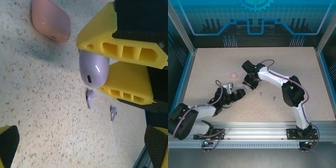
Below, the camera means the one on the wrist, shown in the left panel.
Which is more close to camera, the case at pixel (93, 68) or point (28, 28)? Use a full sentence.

In this photo, of the case at pixel (93, 68) and point (28, 28), the one closer to the camera is the case at pixel (93, 68).

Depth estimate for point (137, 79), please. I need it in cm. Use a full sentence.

The camera sees point (137, 79) at a depth of 12.9 centimeters.

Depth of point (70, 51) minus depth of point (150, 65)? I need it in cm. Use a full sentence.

Point (70, 51) is more remote from the camera than point (150, 65) by 13.0 centimeters.

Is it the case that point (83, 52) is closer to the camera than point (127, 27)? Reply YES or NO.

NO

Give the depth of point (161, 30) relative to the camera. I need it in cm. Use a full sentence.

Point (161, 30) appears at a camera distance of 7.1 centimeters.

